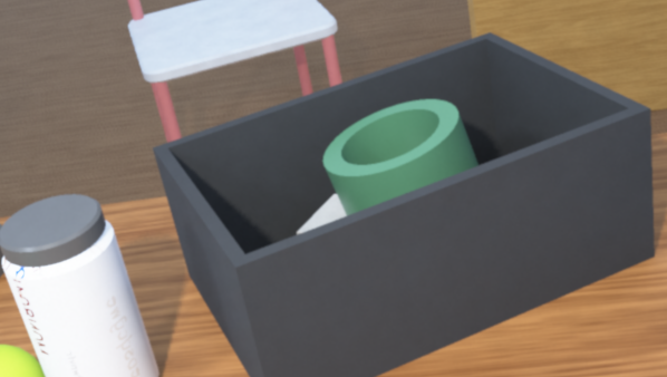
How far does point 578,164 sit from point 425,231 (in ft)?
0.382

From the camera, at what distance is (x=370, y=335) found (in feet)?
2.127

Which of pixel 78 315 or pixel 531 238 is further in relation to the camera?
pixel 531 238

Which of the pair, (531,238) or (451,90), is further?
(451,90)

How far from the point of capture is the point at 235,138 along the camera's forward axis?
76.7 cm

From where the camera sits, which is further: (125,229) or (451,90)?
(125,229)

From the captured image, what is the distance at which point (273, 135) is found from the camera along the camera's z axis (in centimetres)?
77.9

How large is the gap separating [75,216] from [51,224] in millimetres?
15

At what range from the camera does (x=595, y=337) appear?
26.08 inches

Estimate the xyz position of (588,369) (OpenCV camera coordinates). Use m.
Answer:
(0.161, 0.115, 0.637)

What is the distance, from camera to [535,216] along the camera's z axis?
26.22 inches

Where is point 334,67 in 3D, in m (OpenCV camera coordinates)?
(0.001, -0.269, 2.195)

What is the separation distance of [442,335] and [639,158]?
7.11 inches

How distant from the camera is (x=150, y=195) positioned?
8.512 feet

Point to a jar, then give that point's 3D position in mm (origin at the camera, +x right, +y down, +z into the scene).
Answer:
[78, 307], at (-160, 75, 618)

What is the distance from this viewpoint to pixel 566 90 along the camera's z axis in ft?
2.427

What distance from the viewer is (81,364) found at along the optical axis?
0.638 m

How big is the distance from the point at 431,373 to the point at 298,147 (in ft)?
0.735
